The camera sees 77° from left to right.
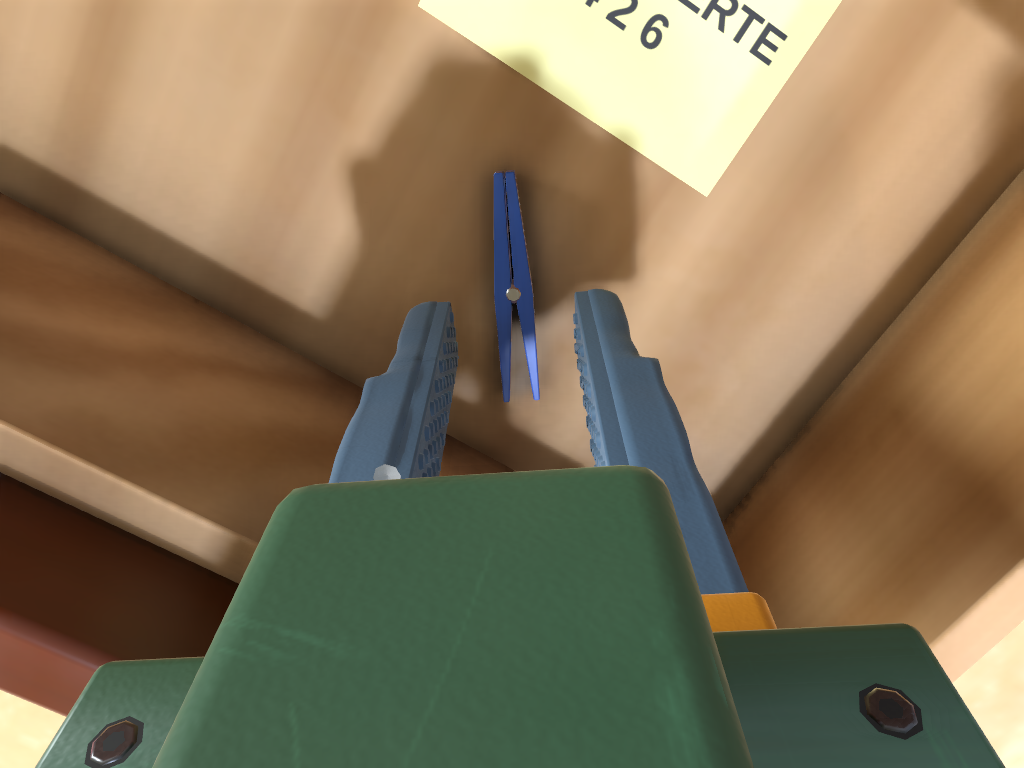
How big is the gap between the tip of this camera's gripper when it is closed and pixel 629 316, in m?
0.06

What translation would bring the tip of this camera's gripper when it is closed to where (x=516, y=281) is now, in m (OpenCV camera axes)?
(0.001, -0.016, 0.030)

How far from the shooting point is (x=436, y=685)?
35 mm

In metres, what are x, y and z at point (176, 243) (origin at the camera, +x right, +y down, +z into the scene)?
(-0.107, -0.045, 0.206)

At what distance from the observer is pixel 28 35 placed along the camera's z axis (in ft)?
0.61

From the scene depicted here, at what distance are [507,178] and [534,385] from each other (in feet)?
0.21

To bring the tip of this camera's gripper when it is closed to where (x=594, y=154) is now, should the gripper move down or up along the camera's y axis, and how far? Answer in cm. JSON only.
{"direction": "up", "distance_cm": 5.4}

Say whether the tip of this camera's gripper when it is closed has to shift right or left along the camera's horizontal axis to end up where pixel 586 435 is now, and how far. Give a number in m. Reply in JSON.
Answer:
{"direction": "right", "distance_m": 0.025}

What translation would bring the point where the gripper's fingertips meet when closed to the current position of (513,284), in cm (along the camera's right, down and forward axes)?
(0.0, -1.5, 3.1)

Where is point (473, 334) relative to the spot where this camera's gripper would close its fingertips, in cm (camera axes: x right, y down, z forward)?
(-1.4, -0.1, 4.6)

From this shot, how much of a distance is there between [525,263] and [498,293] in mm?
12

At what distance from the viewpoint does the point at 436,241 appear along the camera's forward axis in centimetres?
20.4

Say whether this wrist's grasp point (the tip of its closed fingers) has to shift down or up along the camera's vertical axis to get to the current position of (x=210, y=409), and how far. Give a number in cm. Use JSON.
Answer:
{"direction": "down", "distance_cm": 2.2}

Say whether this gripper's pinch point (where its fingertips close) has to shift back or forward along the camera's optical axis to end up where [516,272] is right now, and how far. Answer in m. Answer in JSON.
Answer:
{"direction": "forward", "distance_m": 0.029}

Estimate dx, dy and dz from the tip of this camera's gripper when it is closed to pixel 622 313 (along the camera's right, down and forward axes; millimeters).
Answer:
(25, -1, -18)

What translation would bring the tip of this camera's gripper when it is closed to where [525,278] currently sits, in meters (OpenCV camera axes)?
(0.003, -0.017, 0.029)

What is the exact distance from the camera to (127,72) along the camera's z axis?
0.617ft

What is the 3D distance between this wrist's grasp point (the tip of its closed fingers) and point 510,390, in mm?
56

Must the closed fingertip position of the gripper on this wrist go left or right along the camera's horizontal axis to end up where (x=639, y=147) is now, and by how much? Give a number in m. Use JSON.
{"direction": "right", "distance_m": 0.037}
